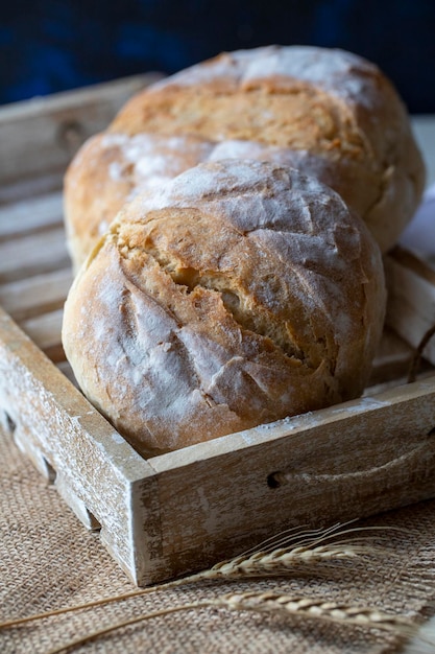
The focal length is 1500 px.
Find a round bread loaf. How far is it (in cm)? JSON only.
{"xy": [262, 124], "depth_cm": 93.1}
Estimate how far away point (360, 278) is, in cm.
77.4
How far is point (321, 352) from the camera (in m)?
0.763
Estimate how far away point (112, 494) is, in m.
0.729
